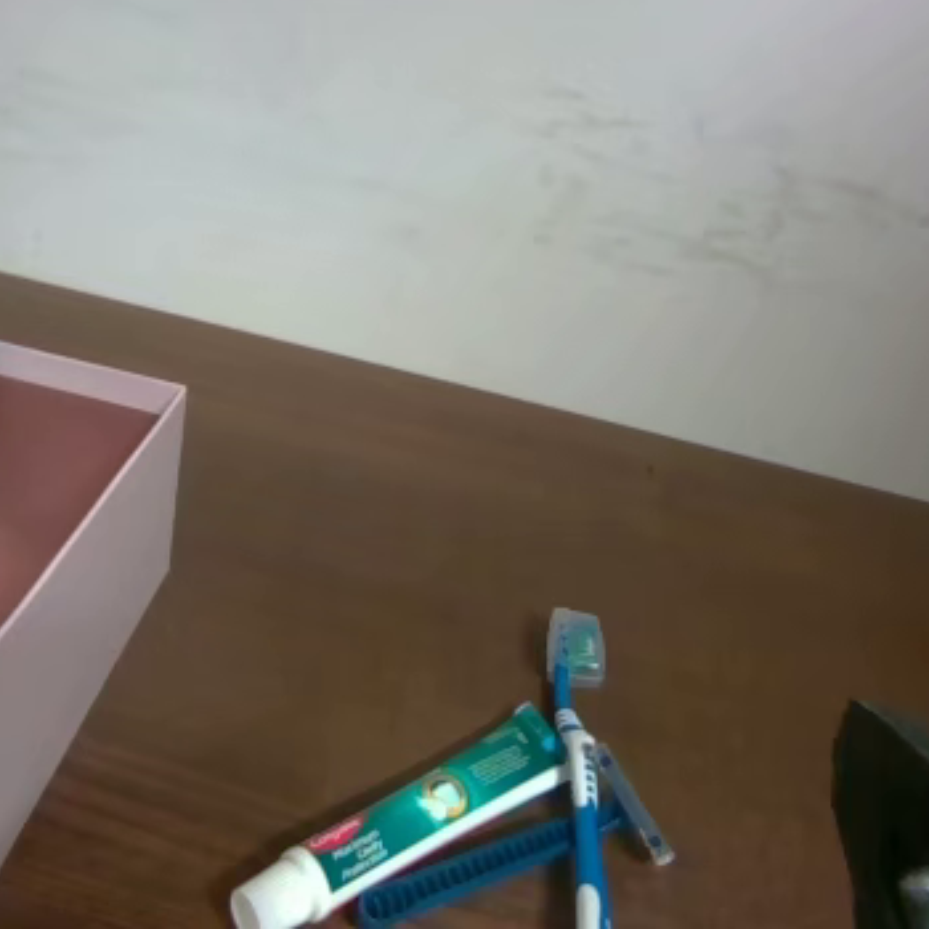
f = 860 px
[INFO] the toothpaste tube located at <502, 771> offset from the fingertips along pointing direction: 16.0 cm
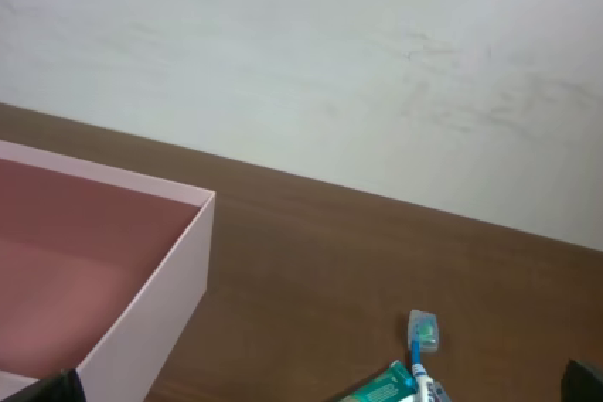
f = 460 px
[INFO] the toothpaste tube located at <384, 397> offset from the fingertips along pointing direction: 16.0 cm
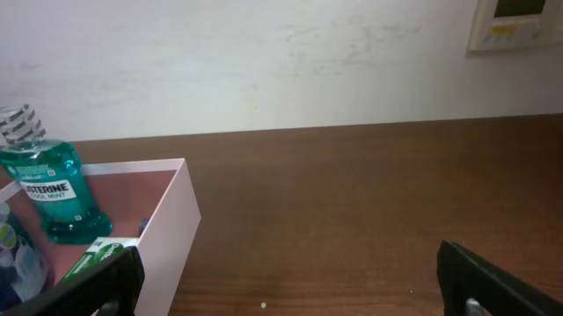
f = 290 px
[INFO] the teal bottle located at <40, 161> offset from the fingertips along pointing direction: 18.9 cm
